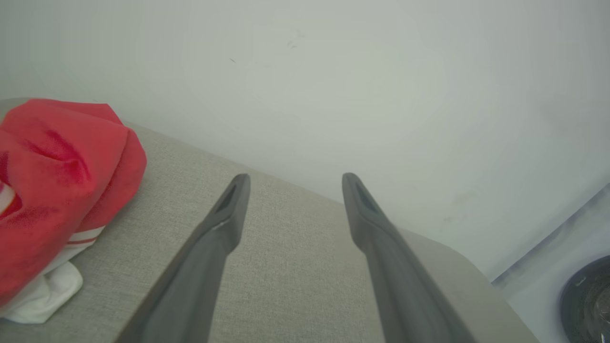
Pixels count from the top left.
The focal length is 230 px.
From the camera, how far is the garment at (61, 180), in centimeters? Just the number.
16.3
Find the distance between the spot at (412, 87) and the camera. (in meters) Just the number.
0.606
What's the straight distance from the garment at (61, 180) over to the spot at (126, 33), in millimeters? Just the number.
484
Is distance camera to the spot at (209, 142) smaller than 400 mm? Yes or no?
no
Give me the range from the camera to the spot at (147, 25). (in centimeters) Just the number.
48.5
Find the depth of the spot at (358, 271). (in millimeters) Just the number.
351
